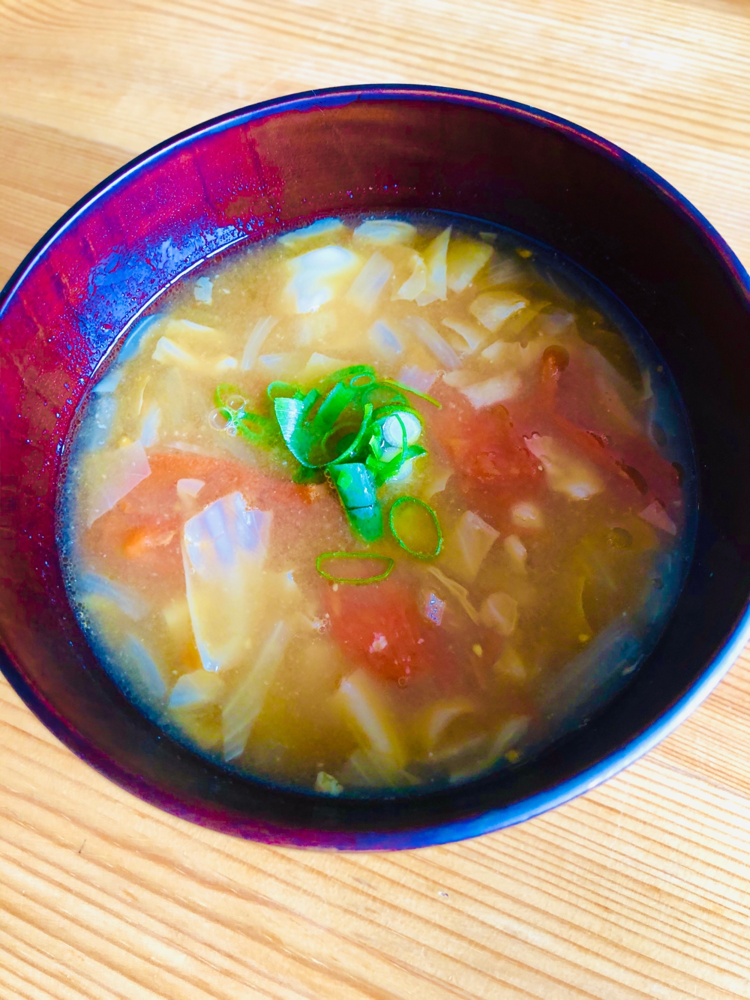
[request] open gripper how much for the cabbage piece @ (226, 578)? Tell me briefly.
[reply] Somewhere near 1.2 centimeters.
[request] I need the width of the tomato piece @ (164, 518). Tell me briefly.
[reply] 2.1 centimeters, roughly.
[request] Can you estimate how long the sliced green onion @ (353, 556) is? Tell me briefly.
[reply] Around 1.2 centimeters, longest side.
[request] How big is the tomato piece @ (164, 518) along its longest side? Tell me briefly.
[reply] 4.0 centimeters end to end.
